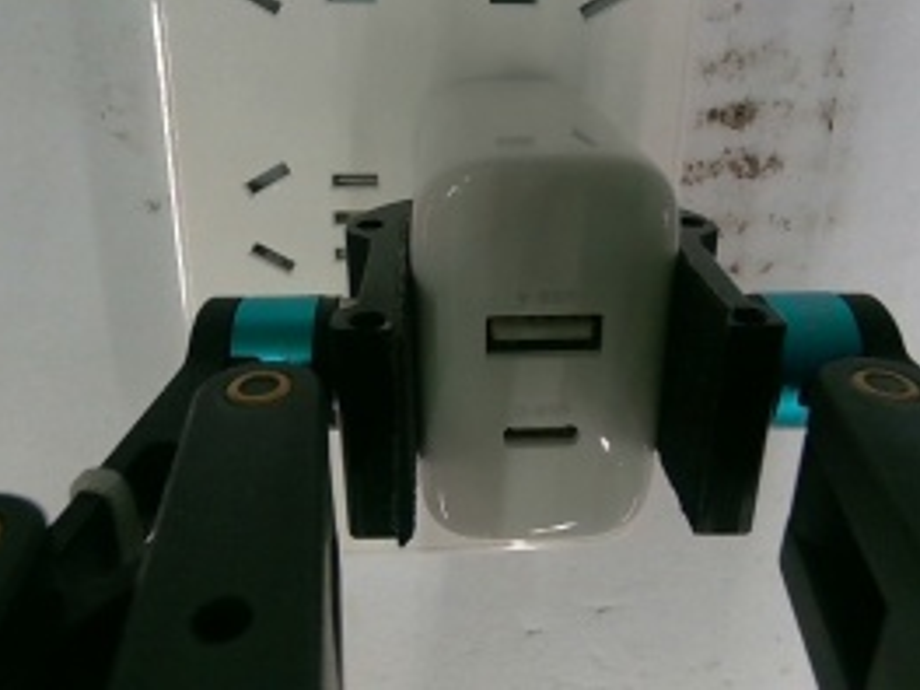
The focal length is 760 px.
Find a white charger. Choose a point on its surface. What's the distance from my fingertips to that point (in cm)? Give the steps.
Where the fingertips would meet: pixel (510, 313), depth ≈ 11.2 cm
White charger: pixel (547, 208), depth ≈ 8.9 cm
Ahead = object depth - fingertip depth = 8.9 - 11.2 = -2.3 cm
Right of the fingertips ≈ 0.3 cm
Down from the fingertips ≈ -1.4 cm
Total distance = sqrt(ahead^2 + right^2 + down^2) = sqrt((-2.3)^2 + 0.3^2 + (-1.4)^2) = 2.7 cm
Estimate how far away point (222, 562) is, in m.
0.053
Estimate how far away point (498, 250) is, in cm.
9.1
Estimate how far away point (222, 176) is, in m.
0.124
